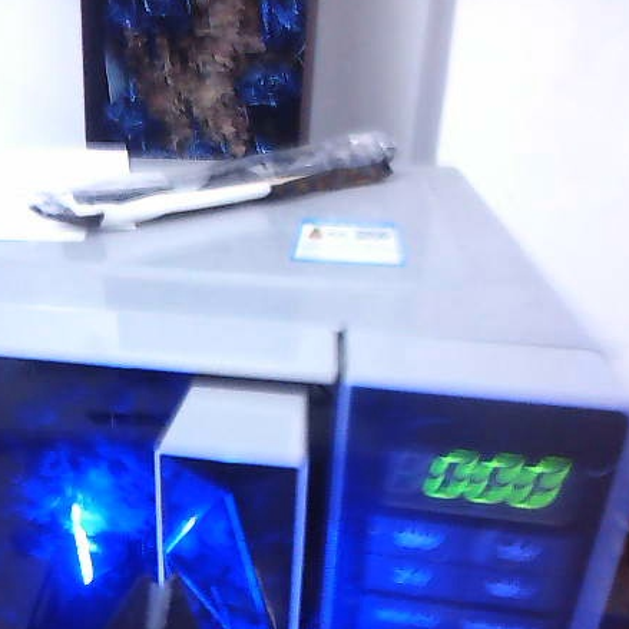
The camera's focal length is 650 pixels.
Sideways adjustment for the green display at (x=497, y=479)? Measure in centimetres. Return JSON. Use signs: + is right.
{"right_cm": 8.4}

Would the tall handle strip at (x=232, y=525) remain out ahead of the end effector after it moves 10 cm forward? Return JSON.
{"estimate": false}

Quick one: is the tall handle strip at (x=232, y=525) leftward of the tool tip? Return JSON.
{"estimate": false}

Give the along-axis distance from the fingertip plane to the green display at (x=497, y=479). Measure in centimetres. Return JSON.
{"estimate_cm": 7.2}

